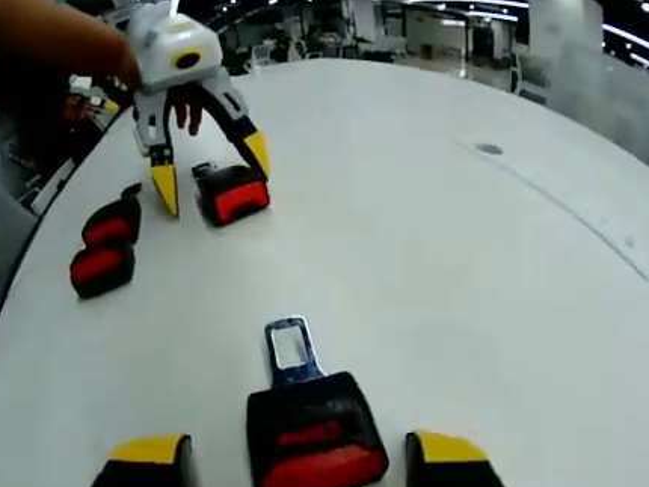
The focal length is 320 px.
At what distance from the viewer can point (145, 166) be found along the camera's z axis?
0.416 meters

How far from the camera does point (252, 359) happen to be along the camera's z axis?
152 millimetres

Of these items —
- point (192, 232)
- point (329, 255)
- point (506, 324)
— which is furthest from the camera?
point (192, 232)

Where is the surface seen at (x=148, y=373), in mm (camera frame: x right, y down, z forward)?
(-96, 69, 144)

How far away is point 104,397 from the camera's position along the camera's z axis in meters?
0.130

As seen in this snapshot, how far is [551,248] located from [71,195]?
0.624 m

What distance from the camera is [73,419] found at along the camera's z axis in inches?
4.54

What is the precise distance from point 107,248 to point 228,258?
0.307 feet

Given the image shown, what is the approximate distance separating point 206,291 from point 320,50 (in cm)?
564.2

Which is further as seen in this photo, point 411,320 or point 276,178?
point 276,178

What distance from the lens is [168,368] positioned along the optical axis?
0.147m

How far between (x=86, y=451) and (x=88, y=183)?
471 mm

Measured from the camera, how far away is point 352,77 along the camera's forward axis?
0.894 meters

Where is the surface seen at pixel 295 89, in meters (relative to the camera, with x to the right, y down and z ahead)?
(-0.065, -0.409, 0.767)

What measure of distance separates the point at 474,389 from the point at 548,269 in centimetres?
12.6

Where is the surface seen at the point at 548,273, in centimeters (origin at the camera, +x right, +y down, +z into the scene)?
(16.6, 1.4, 19.2)

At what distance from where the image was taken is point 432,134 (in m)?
0.419

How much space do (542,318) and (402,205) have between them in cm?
14.5

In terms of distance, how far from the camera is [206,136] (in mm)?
489

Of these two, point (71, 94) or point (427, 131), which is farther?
point (71, 94)

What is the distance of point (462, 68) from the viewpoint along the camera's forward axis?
15.458 feet

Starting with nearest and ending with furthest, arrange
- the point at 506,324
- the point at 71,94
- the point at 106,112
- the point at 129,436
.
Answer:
the point at 129,436 → the point at 506,324 → the point at 71,94 → the point at 106,112
